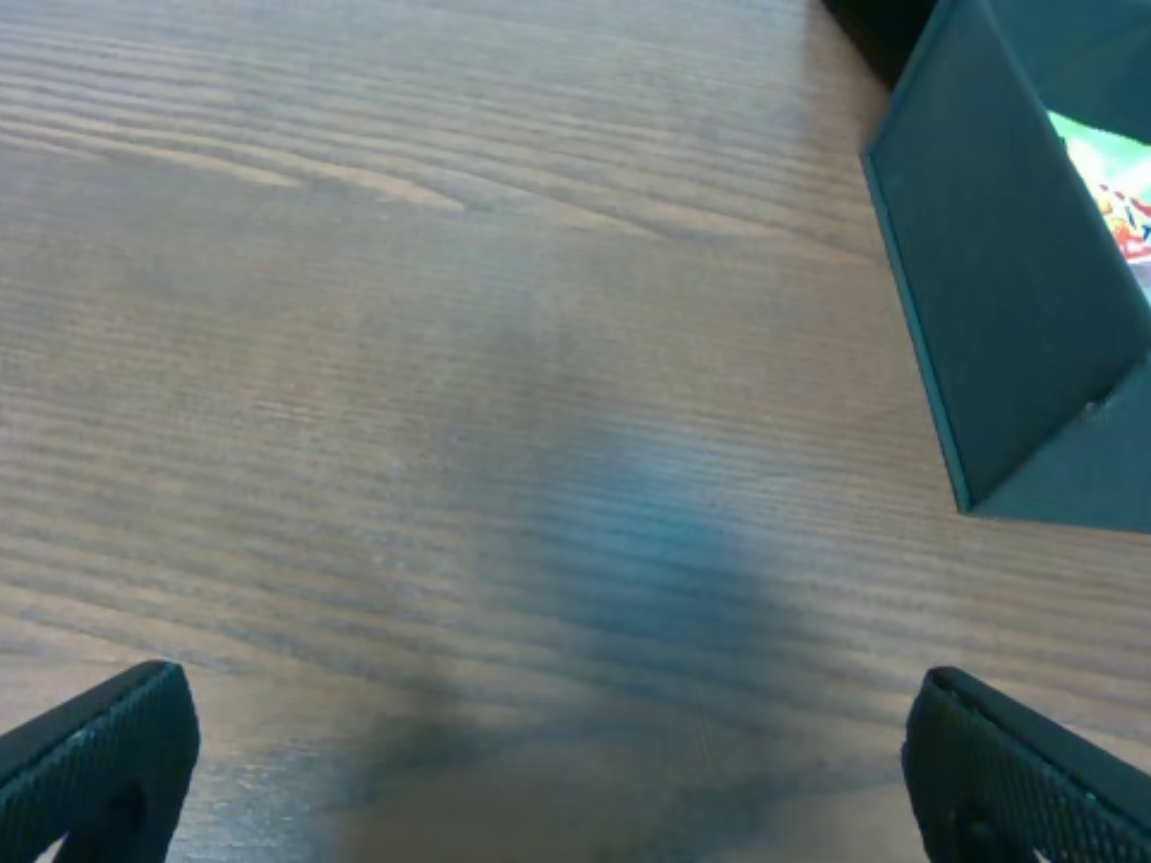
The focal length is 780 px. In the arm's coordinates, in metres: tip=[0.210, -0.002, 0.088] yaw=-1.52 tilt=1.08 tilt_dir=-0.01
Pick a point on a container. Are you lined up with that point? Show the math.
Container: at (1041, 360)
Where the gripper would land if it went straight down: (493, 836)
Error right in the image: about 0.142 m
Error up in the image: about 0.112 m
Image right, in the arm's axes = (cos(yaw), sin(yaw)) = (cos(-1.52), sin(-1.52)) = (0.051, -0.999)
Image up, in the arm's axes = (-sin(yaw), cos(yaw)) = (0.999, 0.051)
Move = error right * image right + error up * image up = 0.142 * (0.051, -0.999) + 0.112 * (0.999, 0.051) = (0.119, -0.136) m
Goal = tip + move = (0.210, -0.002) + (0.119, -0.136) = (0.329, -0.138) m
Length of the move = sqrt(0.119^2 + (-0.136)^2) = 0.181 m
Lined up (within 0.02 m)? 0.181 >= 0.02, so no
